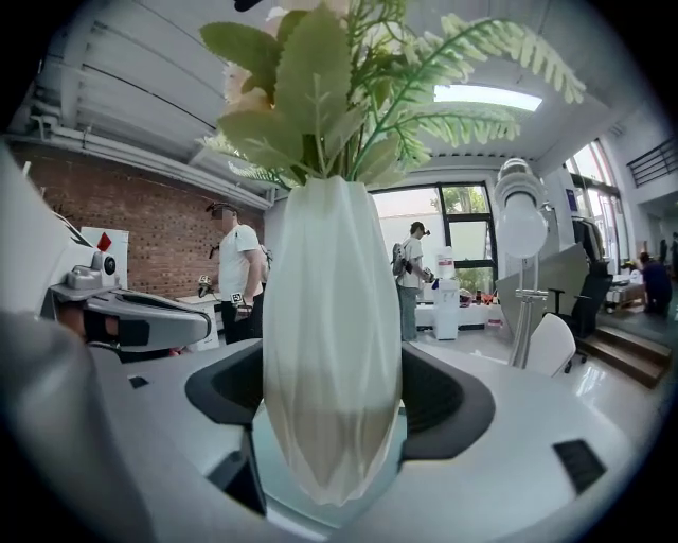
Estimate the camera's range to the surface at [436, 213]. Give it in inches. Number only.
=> 98.0
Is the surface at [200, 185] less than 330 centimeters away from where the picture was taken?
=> Yes
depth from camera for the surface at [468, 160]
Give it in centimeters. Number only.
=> 190.4
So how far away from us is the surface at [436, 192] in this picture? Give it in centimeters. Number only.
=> 245.8
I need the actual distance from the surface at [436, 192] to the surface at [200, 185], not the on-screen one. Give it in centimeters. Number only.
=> 399.6
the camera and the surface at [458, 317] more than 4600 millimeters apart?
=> No
